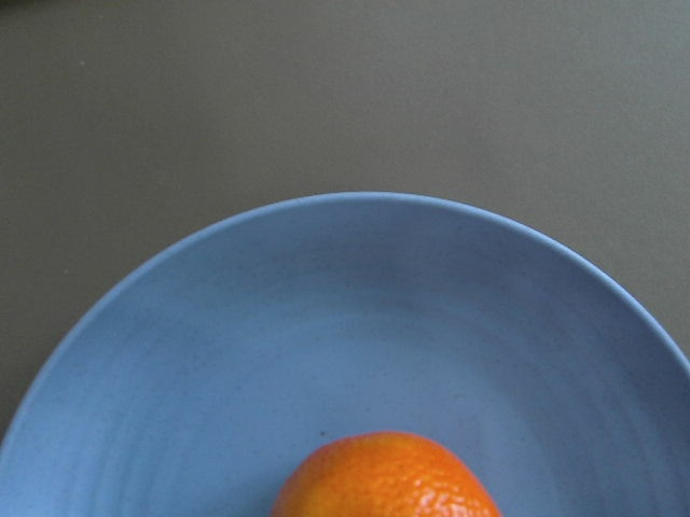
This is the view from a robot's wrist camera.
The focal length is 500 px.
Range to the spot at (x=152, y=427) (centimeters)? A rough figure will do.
17 centimetres

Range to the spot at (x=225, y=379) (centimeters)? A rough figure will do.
17 centimetres

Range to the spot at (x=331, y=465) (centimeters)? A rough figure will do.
14 centimetres

